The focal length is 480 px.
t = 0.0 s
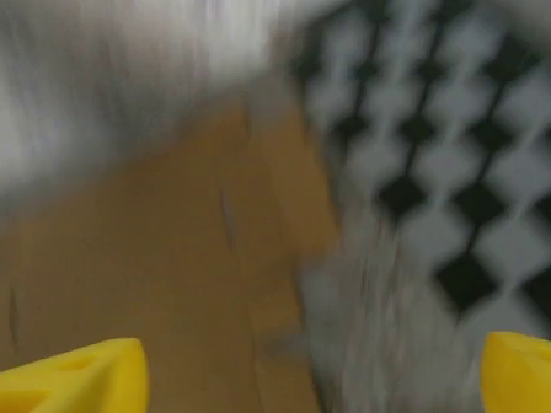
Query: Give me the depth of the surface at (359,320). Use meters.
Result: 0.387
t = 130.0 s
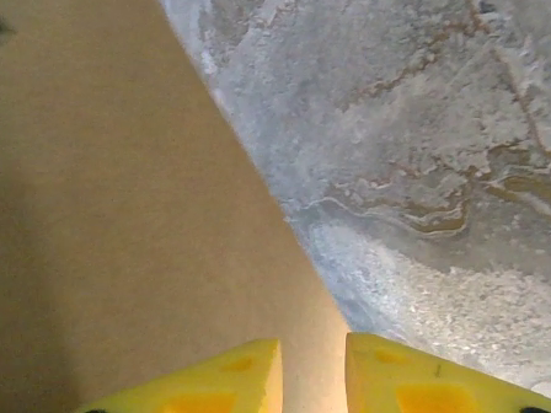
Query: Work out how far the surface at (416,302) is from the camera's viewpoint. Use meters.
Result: 0.202
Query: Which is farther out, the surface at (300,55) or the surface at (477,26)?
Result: surface at (300,55)
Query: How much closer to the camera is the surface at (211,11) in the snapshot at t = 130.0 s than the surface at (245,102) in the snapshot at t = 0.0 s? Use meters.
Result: 0.305
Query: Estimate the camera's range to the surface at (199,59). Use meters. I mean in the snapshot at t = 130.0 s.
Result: 0.261
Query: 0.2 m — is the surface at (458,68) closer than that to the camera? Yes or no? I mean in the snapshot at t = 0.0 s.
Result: no
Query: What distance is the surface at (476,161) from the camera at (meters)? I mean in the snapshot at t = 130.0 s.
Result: 0.129
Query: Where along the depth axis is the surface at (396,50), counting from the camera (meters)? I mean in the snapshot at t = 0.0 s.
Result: 0.412
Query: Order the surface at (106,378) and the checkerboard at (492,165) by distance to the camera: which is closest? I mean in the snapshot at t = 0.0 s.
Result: surface at (106,378)
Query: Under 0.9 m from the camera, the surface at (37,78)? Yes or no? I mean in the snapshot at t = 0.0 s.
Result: yes
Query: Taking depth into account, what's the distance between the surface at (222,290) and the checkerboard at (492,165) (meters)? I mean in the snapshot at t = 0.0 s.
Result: 0.259
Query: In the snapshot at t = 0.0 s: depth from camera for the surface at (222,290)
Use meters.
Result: 0.452
